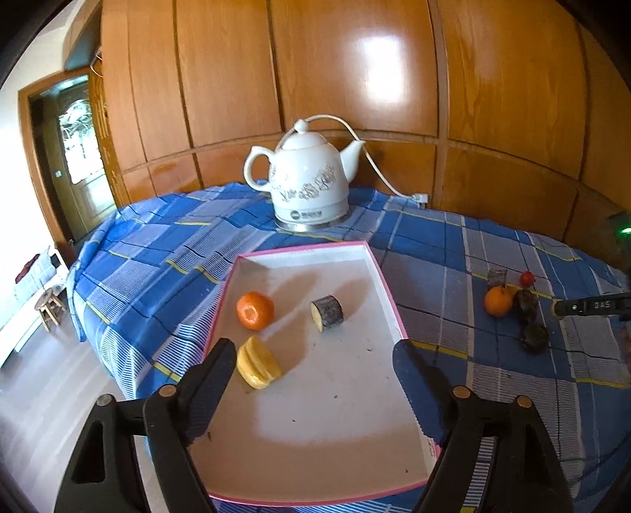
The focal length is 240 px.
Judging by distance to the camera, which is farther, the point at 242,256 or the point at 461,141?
the point at 461,141

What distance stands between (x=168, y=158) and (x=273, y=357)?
93.7 centimetres

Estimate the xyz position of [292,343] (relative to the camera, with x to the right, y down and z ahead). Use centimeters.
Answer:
(-2.2, 7.1, 24.6)

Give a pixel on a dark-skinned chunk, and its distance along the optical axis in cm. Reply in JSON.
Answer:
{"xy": [327, 313], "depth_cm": 23.8}

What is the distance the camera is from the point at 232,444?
0.529ft

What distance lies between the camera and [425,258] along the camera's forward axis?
34.3cm

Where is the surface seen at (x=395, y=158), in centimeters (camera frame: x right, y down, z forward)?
(18.5, -26.3, 48.1)

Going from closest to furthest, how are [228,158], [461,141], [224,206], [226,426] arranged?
1. [226,426]
2. [461,141]
3. [224,206]
4. [228,158]

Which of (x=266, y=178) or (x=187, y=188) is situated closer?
(x=266, y=178)

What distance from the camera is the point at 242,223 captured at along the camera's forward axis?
483 mm

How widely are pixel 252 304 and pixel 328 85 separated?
507mm

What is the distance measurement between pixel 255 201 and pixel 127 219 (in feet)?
1.65

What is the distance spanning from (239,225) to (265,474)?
0.44 meters

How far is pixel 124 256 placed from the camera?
468 millimetres

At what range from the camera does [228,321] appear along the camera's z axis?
266mm

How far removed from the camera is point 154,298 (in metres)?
0.32

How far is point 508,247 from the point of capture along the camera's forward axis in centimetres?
35.5

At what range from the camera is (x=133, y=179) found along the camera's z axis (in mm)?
942
